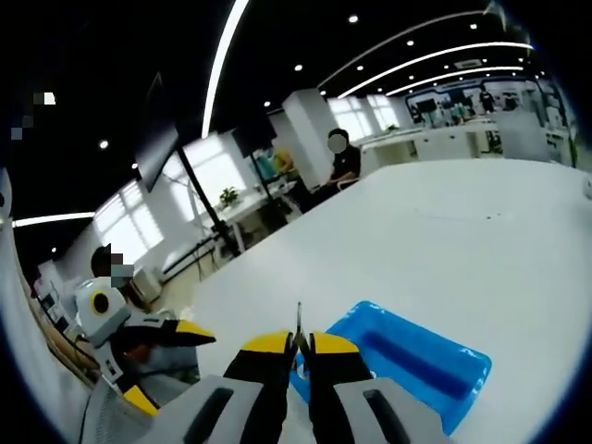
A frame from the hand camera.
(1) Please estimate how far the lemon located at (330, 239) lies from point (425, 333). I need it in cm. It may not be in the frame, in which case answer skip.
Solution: skip
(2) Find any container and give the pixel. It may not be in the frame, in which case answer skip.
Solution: (416, 364)
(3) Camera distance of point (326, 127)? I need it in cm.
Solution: 352.6
